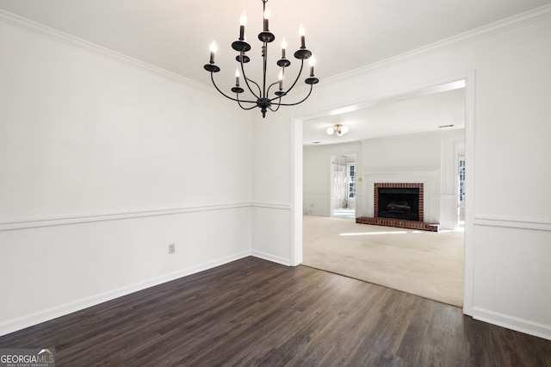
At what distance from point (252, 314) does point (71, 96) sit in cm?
278

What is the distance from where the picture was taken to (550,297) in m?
2.00

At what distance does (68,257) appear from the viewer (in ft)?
7.86

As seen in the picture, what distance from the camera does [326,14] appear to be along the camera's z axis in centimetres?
205

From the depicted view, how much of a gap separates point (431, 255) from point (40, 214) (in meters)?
5.31

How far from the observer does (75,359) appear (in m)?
1.76

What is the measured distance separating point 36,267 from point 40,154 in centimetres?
103

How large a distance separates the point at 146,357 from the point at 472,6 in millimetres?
3673

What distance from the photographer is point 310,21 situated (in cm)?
214

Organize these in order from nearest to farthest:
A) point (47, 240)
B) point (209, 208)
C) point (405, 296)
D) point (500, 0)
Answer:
point (500, 0) → point (47, 240) → point (405, 296) → point (209, 208)

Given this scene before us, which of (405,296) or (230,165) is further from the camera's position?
(230,165)

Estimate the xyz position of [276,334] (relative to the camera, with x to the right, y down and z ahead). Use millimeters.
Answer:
(11, 1263, 2057)

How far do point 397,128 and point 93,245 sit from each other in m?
6.54

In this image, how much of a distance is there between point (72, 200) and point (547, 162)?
428 cm

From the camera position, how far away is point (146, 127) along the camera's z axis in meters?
2.98

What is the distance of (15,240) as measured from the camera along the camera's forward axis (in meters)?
2.14

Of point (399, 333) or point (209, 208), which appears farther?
point (209, 208)

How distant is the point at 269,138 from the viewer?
159 inches

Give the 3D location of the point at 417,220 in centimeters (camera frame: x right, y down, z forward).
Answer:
(405, 106, 699)

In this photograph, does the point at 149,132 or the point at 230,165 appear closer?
the point at 149,132

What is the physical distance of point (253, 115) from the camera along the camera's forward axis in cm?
425

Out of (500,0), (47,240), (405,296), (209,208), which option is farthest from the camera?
(209,208)

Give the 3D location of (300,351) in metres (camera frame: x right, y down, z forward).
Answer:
(0.19, 1.27, 1.86)
